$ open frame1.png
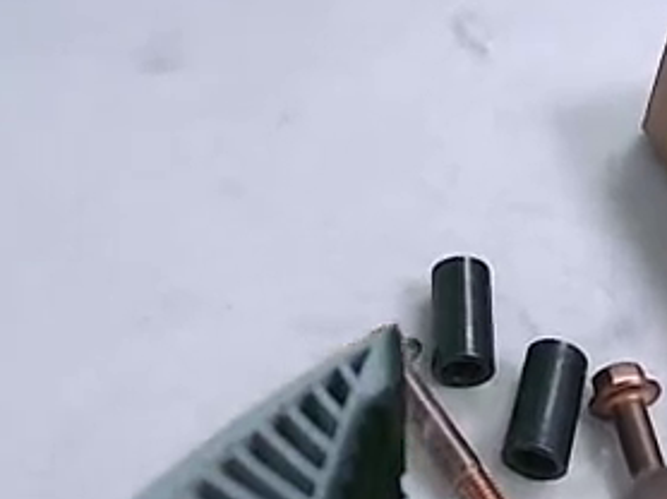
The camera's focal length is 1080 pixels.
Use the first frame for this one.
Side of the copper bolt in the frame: right.
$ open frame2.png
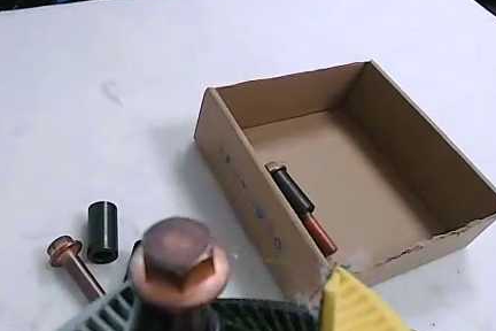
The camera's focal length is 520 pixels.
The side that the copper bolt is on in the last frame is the left.
